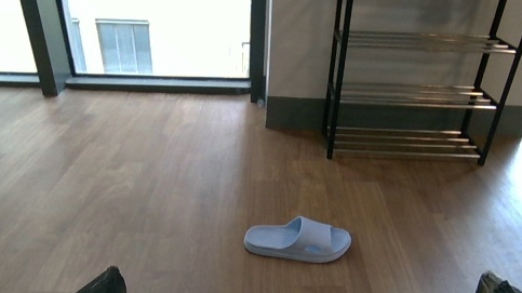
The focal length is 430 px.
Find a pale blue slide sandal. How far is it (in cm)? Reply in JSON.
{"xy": [305, 240], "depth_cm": 85.8}
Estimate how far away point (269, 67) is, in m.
1.311
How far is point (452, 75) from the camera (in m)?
1.308
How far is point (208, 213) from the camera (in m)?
1.008
